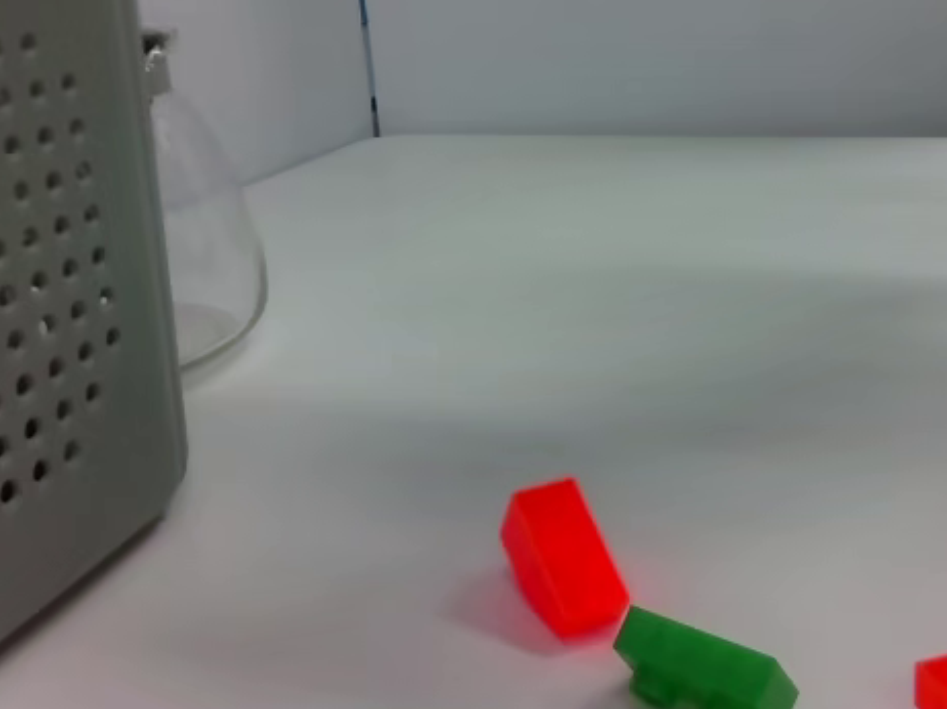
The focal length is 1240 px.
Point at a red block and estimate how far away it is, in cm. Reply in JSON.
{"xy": [564, 568], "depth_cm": 27.2}
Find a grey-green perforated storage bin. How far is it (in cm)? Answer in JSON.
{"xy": [13, 416], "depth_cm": 27.1}
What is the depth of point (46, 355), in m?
0.281
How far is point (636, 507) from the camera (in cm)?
32.4
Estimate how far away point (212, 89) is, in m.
0.717
